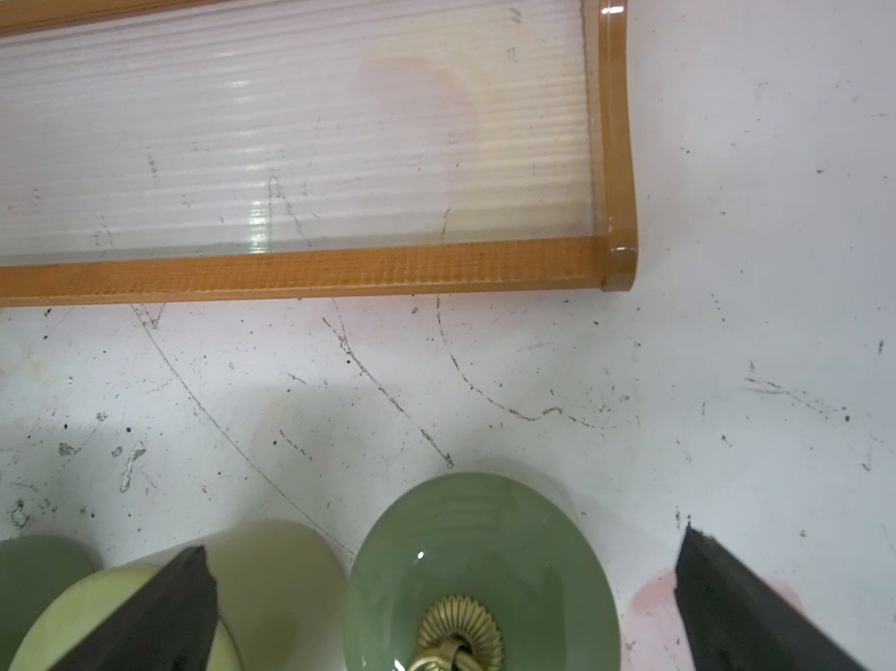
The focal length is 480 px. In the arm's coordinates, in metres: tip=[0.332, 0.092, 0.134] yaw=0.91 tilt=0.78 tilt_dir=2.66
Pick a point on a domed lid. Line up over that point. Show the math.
Domed lid: at (474, 542)
Spot straight below the gripper: (473, 533)
Offset right in the picture: about 0.001 m
Offset up in the picture: about -0.003 m
Picture right, in the arm's axes = (cos(yaw), sin(yaw)) = (cos(0.91), sin(0.91)) = (0.614, 0.790)
Picture up, in the arm's axes = (-sin(yaw), cos(yaw)) = (-0.790, 0.614)
Move = offset right * picture right + offset up * picture up = 0.001 * (0.614, 0.790) + (-0.003) * (-0.790, 0.614) = (0.003, -0.001) m
New position = tip + move = (0.332, 0.092) + (0.003, -0.001) = (0.335, 0.091) m
Distance to move = sqrt(0.003^2 + (-0.001)^2) = 0.003 m
Lined up before moving (within 0.02 m)? 0.003 < 0.02, so yes
